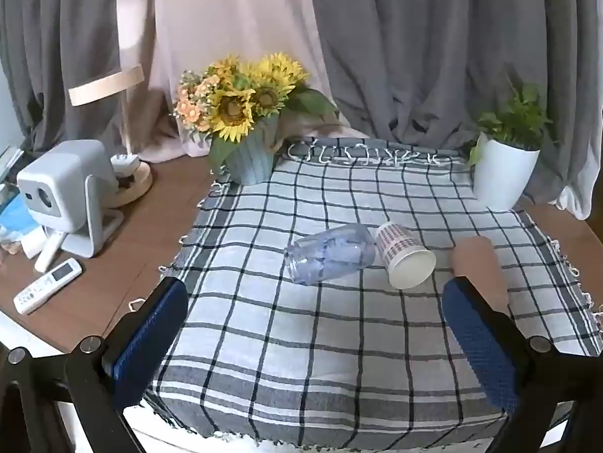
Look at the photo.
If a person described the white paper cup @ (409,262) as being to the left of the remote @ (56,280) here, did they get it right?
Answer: No
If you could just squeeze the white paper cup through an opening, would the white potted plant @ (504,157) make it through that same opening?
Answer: No
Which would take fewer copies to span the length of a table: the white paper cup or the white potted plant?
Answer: The white potted plant
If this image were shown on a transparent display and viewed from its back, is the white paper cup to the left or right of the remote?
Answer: Left
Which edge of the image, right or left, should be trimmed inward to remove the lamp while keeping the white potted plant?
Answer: Left
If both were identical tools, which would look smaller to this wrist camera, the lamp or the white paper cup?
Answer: The lamp
